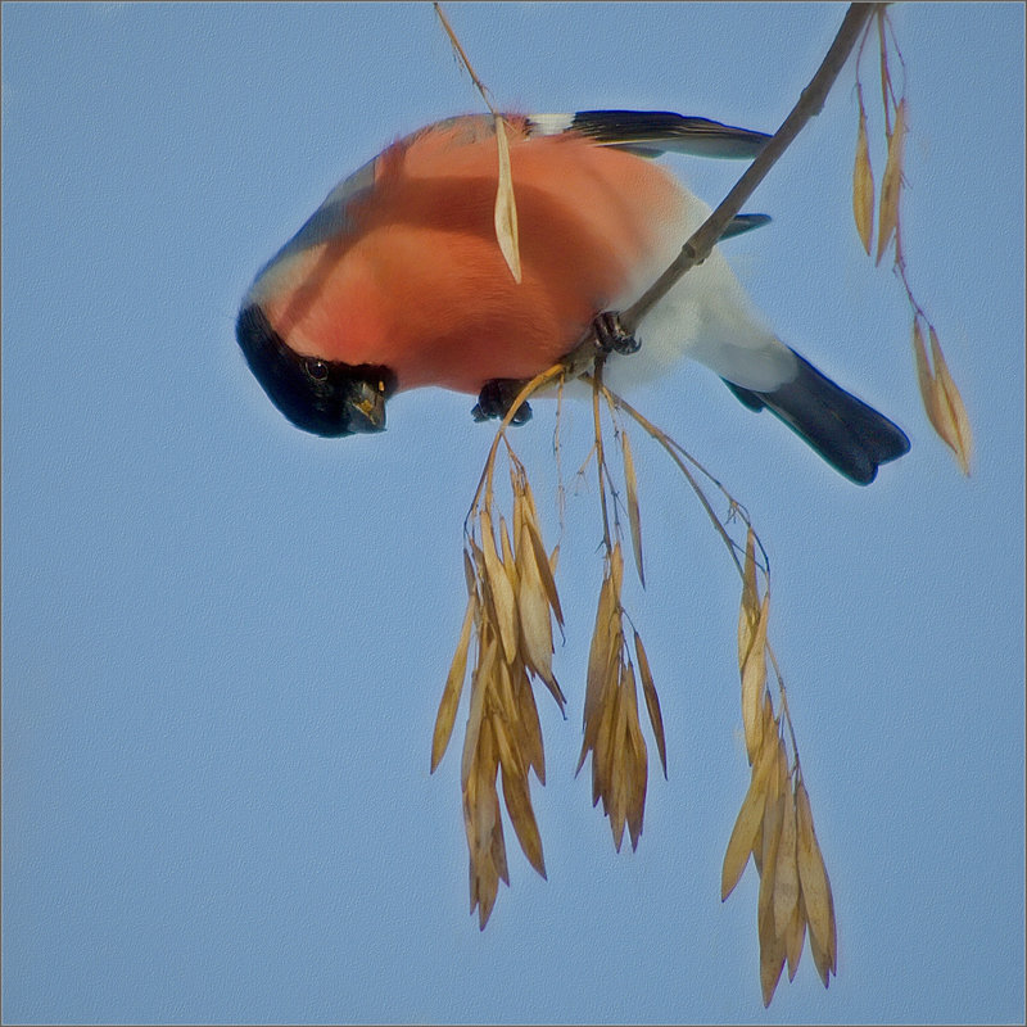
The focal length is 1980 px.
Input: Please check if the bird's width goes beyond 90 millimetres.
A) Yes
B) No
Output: B
